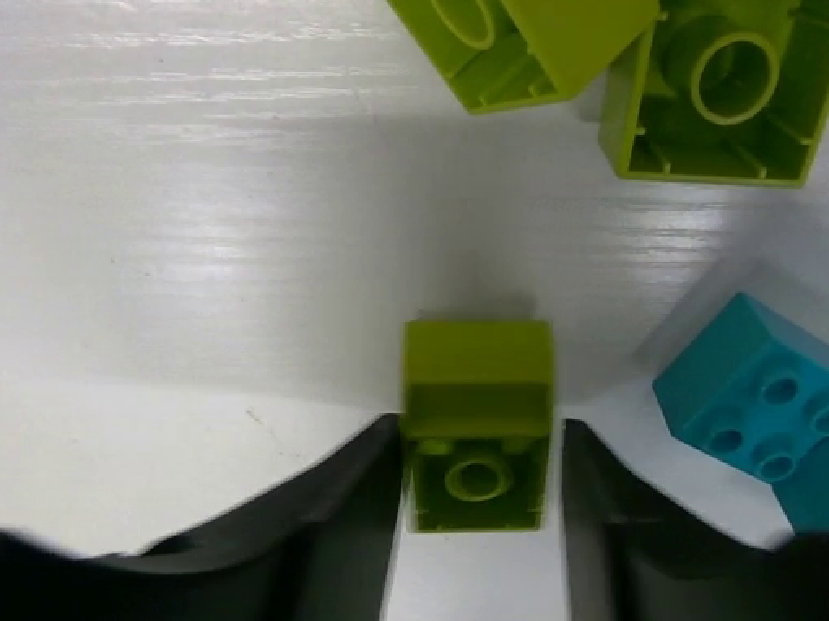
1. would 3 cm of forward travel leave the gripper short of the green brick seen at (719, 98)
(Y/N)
N
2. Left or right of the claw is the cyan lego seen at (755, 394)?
right
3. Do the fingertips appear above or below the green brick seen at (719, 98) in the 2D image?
below
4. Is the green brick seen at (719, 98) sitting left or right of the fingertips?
right
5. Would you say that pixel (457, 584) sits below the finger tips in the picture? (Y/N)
Y
